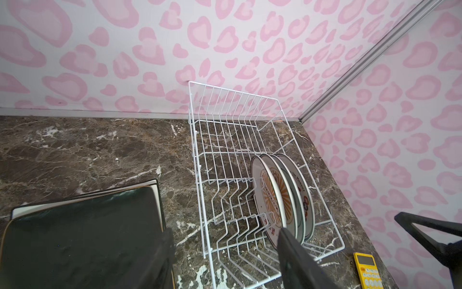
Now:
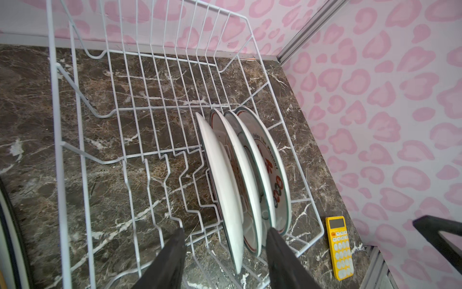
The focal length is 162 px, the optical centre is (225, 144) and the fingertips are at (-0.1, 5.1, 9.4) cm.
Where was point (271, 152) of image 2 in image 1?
[300, 182]
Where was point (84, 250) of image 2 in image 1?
[186, 232]
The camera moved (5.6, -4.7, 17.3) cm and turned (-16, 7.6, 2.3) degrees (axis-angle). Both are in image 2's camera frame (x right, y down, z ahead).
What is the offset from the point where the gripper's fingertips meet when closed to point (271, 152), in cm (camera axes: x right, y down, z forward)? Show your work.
In image 1: (300, 182)
Lens distortion: small, but non-square pixels can throw off triangulation
Estimated depth ≈ 18.6 cm
Right of the camera = (x - centre x) × depth / focal length = (271 - 225) × 18.6 / 162 = 5.3 cm
Down from the camera = (y - centre y) × depth / focal length = (152 - 144) × 18.6 / 162 = 0.9 cm
Offset = (right, down, depth) - fingertips = (5.3, 0.9, 18.6) - (-0.1, 5.1, 9.4) = (5.4, -4.2, 9.2) cm
Would closing now pinch that exact spot? no
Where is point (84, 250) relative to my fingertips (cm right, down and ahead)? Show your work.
In image 1: (186, 232)
Lens distortion: small
With the camera's turn undone = (186, 232) rotated by (16, -7.6, -2.3) degrees = (170, 184)
Parallax in x = 170 - 84 = 86 px
Pixels from centre = 170 - 225 = -55 px
Depth = (focal length × move right - pixels from centre × move ahead) / parallax = (162 × 5.6 - (-55) × 17.3) / 86 = (907.2 - (-951.5)) / 86 = 1858.7 / 86 = 21.6 cm
Right of the camera ≈ -18.8 cm
Down from the camera ≈ 13.3 cm
Offset = (right, down, depth) - fingertips = (-18.8, 13.3, 21.6) - (-0.1, 5.1, 9.4) = (-18.7, 8.2, 12.2) cm
Would closing now pinch that exact spot? no
